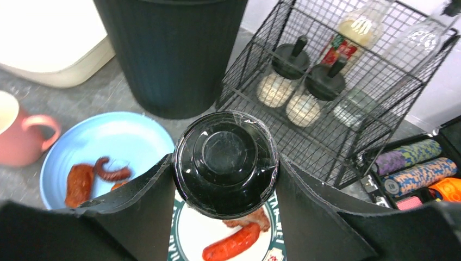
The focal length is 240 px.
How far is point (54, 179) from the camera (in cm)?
35.5
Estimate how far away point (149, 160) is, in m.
0.402
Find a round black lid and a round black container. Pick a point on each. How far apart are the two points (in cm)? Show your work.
Round black lid: at (224, 155), depth ~ 11.8 cm
Round black container: at (172, 36), depth ~ 27.5 cm
Offset in the image plane ~ 13.9 cm
Depth offset = 27.5 - 11.8 = 15.7 cm
Straight-line distance = sqrt(offset in the image plane**2 + depth offset**2) = sqrt(13.9**2 + 15.7**2) = 21.0 cm
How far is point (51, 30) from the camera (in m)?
0.512
